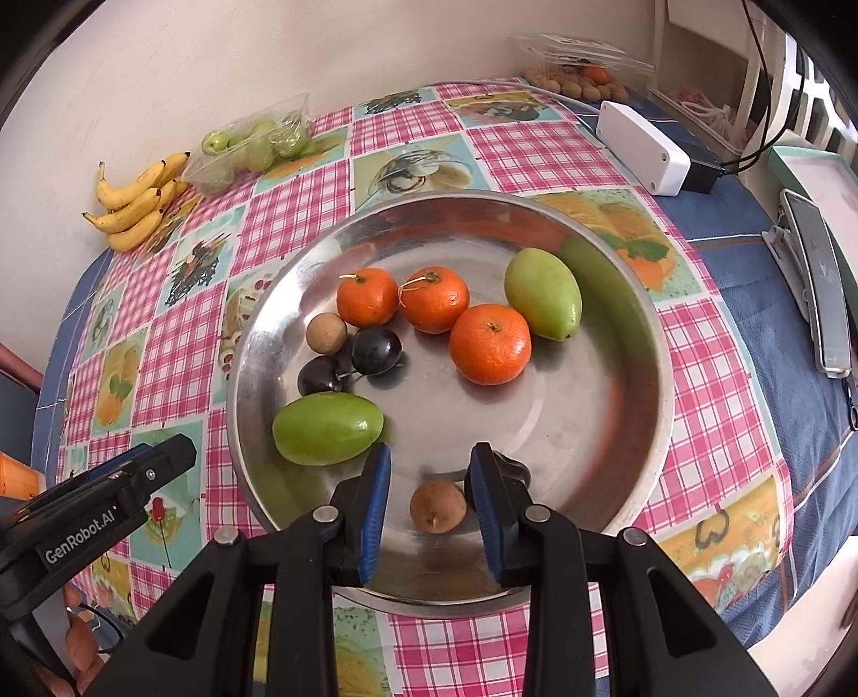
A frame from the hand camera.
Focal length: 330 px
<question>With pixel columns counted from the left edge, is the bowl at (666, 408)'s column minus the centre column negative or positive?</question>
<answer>Positive</answer>
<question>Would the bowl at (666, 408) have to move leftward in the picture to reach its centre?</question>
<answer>Yes</answer>
